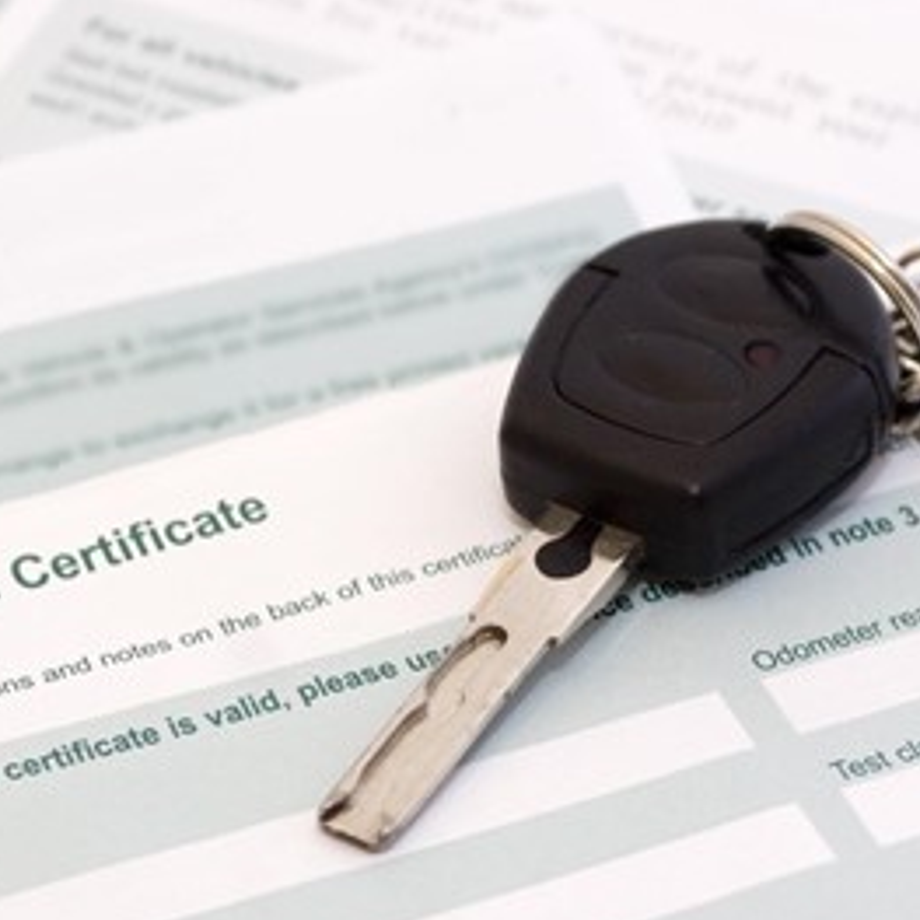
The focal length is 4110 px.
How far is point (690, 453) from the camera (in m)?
0.387
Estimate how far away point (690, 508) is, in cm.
38.5
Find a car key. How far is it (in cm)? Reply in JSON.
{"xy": [662, 453], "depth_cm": 38.7}
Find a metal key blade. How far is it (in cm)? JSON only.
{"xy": [480, 673], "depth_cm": 38.4}
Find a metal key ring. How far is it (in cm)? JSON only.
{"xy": [900, 306], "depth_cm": 40.1}
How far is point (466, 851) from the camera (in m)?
0.376
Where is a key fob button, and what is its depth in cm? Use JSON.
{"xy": [659, 386], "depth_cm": 39.3}
